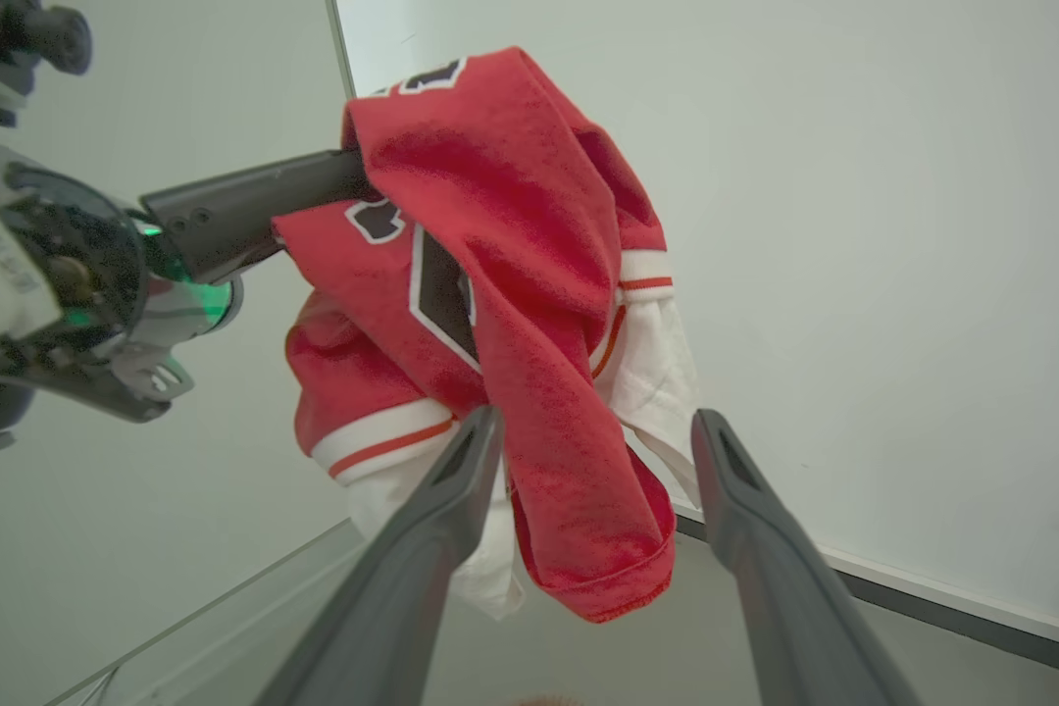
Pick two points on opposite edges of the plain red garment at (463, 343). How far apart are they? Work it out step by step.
True size ≈ 10.0 cm
Edge pixels: (290, 361), (617, 328)
Apparent size = √((617 - 290)² + (361 - 328)²) = 329 px
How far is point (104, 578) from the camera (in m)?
0.552
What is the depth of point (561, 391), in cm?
13.0
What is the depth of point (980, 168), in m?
0.426
